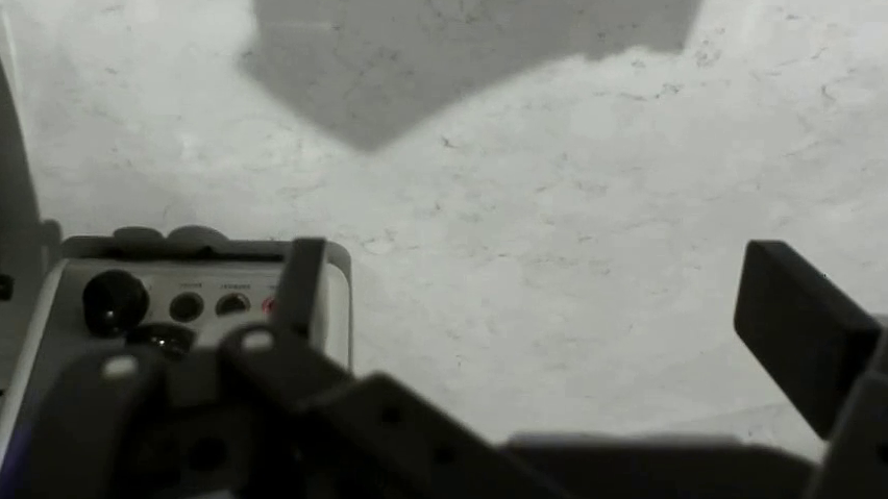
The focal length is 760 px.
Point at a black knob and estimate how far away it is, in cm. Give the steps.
Location: (115, 296)
Opposite edges: (83, 308), (147, 296)
Apparent span = sqrt((147 - 83)^2 + (308 - 296)^2) = 65 px
Physical span: about 2.9 cm
Distance from the camera = focal length * physical span / apparent span = 760 * 2.9 / 65 = 33.9 cm
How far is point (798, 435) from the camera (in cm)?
62.2
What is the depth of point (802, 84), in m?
0.322
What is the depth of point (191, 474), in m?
0.114
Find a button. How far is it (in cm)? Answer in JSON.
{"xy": [185, 308], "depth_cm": 36.7}
